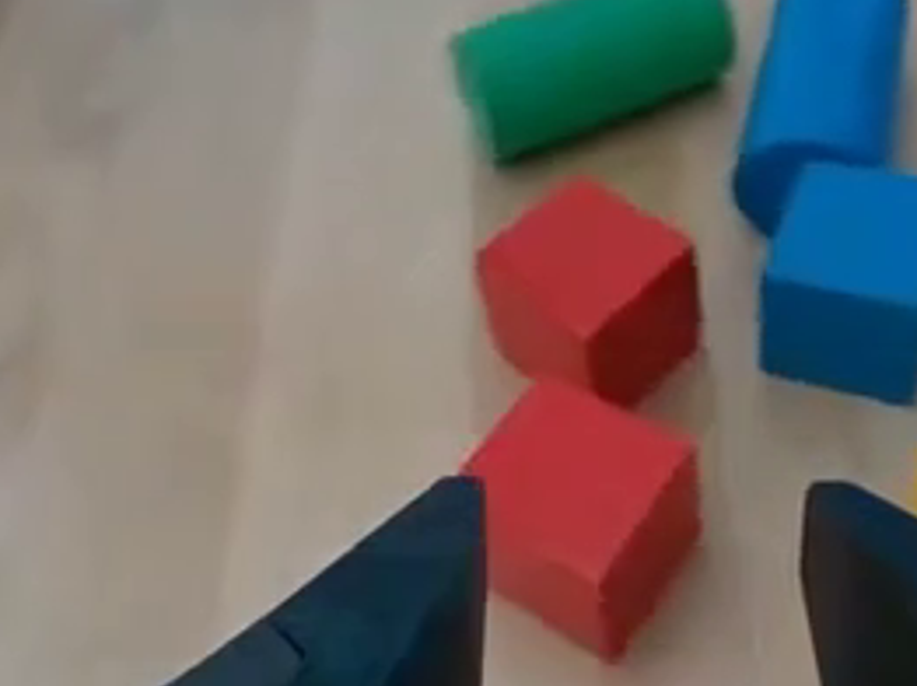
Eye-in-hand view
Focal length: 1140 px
can see the red cube: yes
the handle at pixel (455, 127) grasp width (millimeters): not in frame
